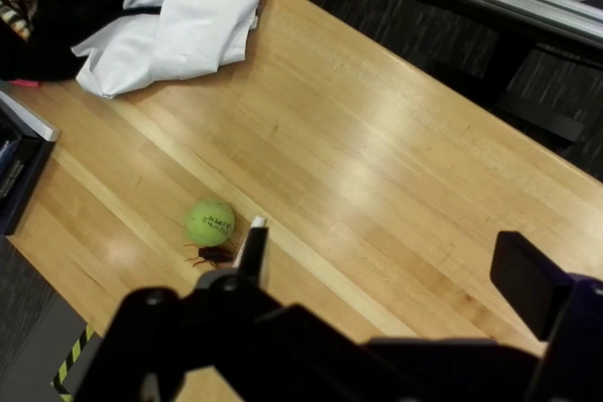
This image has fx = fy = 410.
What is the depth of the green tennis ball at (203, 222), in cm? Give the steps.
True span ~ 6.1 cm
Opposite edges: (185, 224), (234, 221)
Apparent span = sqrt((234 - 185)**2 + (224 - 221)**2) = 49 px
Depth = focal length * true span / apparent span = 410 * 6.1 / 49 = 51.0 cm
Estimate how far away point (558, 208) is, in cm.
45.1
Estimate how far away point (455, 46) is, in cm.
138.6
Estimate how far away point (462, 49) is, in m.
1.378
